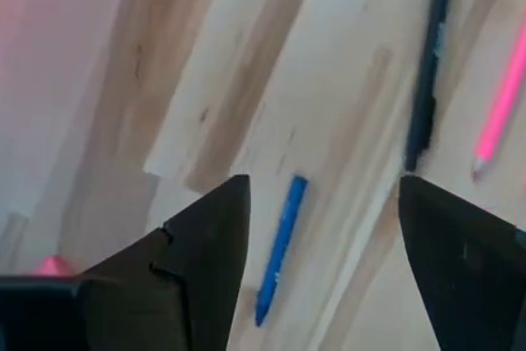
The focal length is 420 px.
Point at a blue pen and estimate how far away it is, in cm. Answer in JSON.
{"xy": [298, 182], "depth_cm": 23.1}
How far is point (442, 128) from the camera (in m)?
0.236
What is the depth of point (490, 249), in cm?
6.7
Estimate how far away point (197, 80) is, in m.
0.223
